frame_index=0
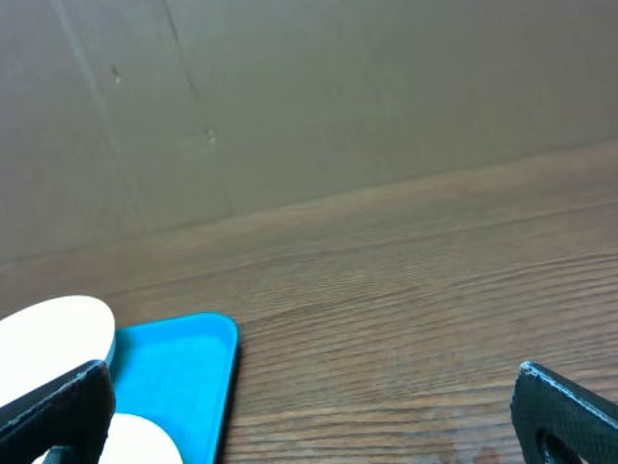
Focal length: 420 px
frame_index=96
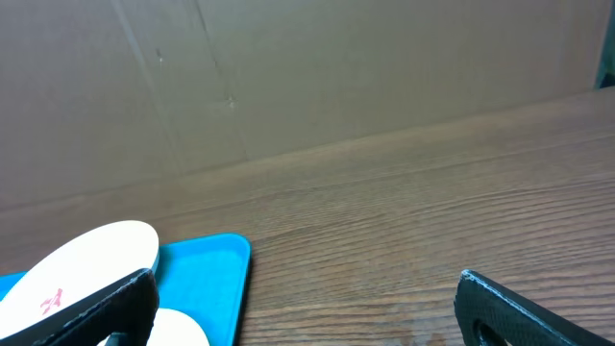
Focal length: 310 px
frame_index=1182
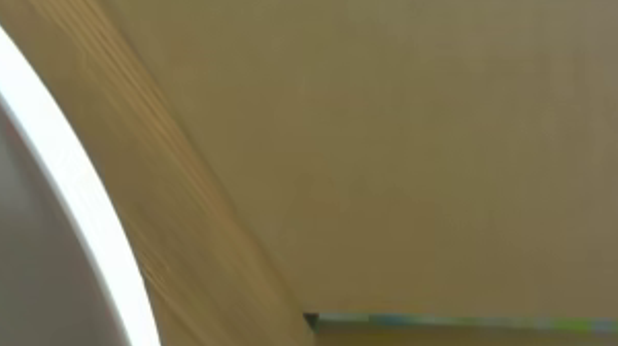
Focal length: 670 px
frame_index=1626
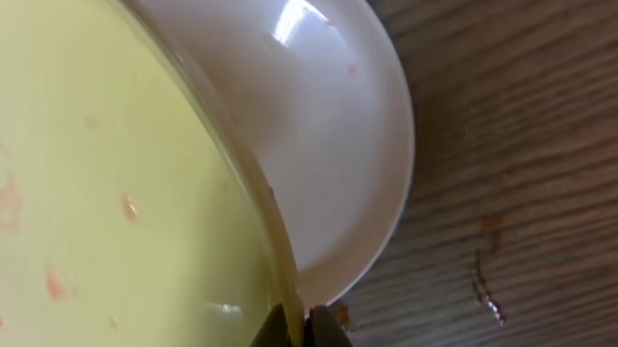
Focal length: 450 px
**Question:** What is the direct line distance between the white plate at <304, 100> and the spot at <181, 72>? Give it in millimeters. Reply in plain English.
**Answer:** Straight-line distance, the white plate at <304, 100> to the spot at <181, 72>: 120 millimeters.

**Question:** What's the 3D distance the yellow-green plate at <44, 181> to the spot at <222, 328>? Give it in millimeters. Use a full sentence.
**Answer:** As the crow flies, the yellow-green plate at <44, 181> to the spot at <222, 328> is 54 millimeters.

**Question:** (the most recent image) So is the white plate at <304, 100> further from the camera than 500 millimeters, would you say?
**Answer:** no

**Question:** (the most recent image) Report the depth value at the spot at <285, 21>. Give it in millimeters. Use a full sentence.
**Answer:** Measured from the camera, the spot at <285, 21> is 194 millimeters away.

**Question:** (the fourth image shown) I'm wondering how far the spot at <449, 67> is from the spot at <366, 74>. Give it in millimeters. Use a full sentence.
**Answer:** The vector from the spot at <366, 74> to the spot at <449, 67> has a length of 36 millimeters.

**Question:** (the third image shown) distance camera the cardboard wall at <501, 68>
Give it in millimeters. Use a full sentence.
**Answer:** The distance between the camera and the cardboard wall at <501, 68> comes out to 563 millimeters.

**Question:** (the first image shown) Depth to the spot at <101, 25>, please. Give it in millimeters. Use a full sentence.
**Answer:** Along the camera's viewing axis, the spot at <101, 25> is 532 millimeters out.

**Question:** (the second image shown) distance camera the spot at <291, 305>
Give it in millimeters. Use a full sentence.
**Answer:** The distance between the lens and the spot at <291, 305> is 301 millimeters.

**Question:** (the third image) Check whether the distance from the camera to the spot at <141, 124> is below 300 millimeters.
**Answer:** no

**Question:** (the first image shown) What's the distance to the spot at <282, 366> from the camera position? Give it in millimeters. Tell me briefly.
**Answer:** The depth of the spot at <282, 366> is 340 millimeters.

